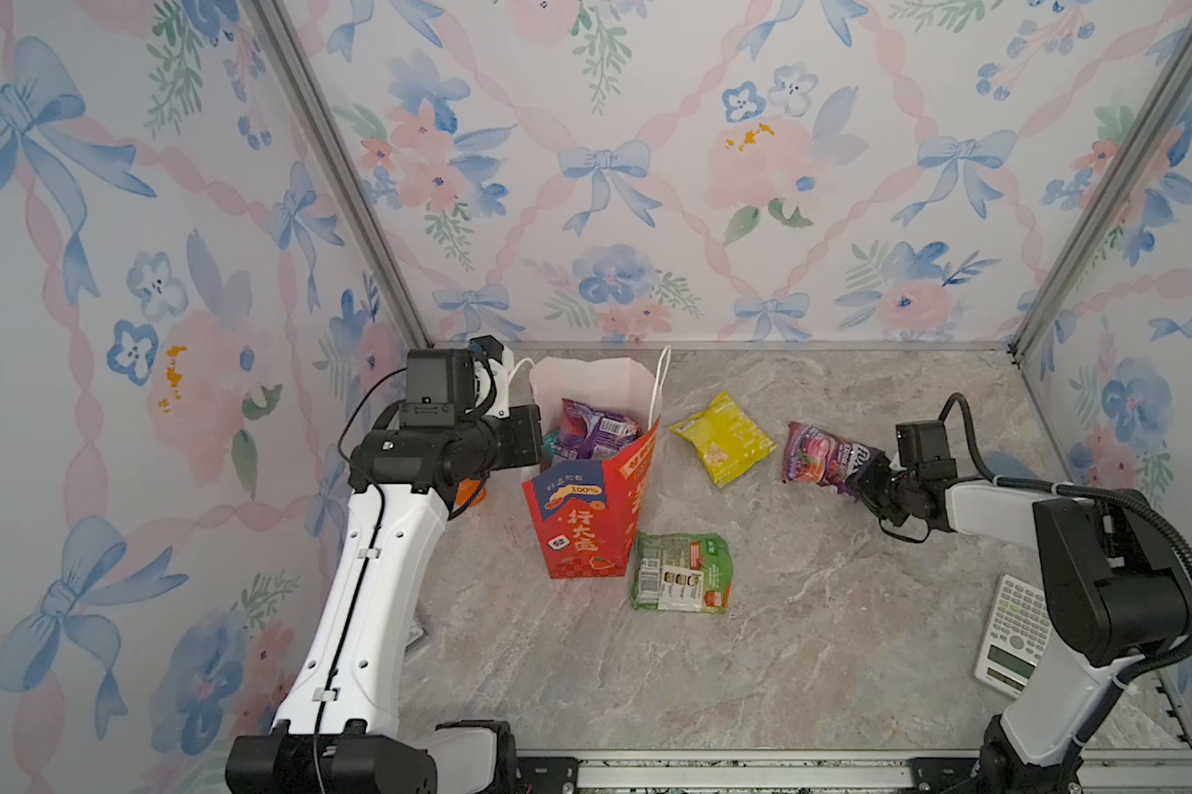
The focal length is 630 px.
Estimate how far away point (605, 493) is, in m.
0.783
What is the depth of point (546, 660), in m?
0.857
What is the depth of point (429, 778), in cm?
44.7
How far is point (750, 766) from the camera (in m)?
0.785
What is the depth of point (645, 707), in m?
0.817
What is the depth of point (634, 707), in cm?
81.8
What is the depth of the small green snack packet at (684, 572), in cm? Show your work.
Opposite edges: (633, 572), (734, 572)
Physical span ≈ 15.1 cm
Apparent span = 734 − 633 = 101 px
Distance from the camera = focal length × physical span ÷ apparent span = 630 × 15.1 ÷ 101 = 94.2 cm
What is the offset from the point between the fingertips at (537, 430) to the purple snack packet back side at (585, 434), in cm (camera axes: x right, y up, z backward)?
4.6, -0.8, -8.5
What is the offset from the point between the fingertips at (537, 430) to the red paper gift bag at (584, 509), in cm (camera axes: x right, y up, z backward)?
5.4, -10.5, -3.2
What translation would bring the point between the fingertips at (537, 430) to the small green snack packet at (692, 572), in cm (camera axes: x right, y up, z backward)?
19.4, -21.7, -15.0
